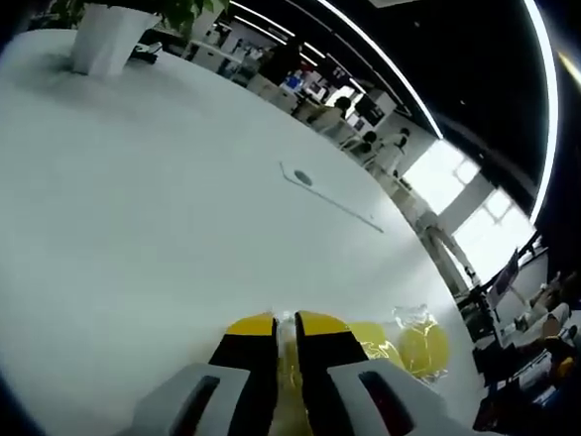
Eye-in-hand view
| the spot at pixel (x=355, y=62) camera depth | 462 cm |
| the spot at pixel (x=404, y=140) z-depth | 298 cm |
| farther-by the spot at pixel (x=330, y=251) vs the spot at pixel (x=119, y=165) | 12 cm |
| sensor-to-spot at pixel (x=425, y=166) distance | 458 cm |
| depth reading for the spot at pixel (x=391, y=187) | 435 cm |
